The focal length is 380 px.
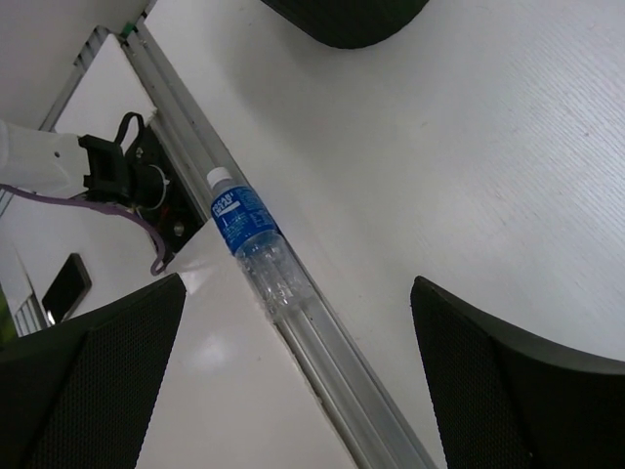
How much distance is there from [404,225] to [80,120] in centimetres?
62.2

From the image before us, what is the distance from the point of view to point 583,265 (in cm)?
31.8

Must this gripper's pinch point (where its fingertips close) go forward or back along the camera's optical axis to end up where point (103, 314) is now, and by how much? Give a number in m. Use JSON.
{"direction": "back", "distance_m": 0.046}

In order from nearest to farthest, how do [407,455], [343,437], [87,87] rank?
[407,455] → [343,437] → [87,87]

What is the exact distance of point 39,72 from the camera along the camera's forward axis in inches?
26.29

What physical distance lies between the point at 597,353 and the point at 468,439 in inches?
11.72

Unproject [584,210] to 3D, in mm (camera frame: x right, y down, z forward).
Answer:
(228, -25, 317)

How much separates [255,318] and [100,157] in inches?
10.52

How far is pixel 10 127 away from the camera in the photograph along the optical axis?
0.363m

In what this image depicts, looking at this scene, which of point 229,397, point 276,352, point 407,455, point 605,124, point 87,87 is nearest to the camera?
point 605,124

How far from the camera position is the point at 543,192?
332 mm

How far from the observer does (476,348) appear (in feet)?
0.297

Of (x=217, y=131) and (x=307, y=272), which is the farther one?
(x=217, y=131)

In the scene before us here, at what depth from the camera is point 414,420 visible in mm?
391

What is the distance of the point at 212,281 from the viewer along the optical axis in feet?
1.716

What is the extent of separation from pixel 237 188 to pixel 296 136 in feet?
0.312

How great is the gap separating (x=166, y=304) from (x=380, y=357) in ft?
1.048

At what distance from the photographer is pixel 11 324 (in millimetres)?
828

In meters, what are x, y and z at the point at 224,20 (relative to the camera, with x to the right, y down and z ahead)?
(-0.121, -0.300, 0.516)

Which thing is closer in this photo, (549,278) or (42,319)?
(549,278)

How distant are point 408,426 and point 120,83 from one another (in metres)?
0.654

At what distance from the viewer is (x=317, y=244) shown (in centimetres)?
44.6

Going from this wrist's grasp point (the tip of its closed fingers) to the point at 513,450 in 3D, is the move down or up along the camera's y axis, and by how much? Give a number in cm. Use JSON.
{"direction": "down", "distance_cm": 2.5}

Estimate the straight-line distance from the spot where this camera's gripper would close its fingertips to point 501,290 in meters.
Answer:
0.270

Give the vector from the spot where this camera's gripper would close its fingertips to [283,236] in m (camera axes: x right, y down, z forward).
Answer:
(-0.030, -0.021, 0.328)

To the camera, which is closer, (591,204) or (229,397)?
(591,204)

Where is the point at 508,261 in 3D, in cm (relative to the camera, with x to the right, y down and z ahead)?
(17.8, 1.9, 34.6)
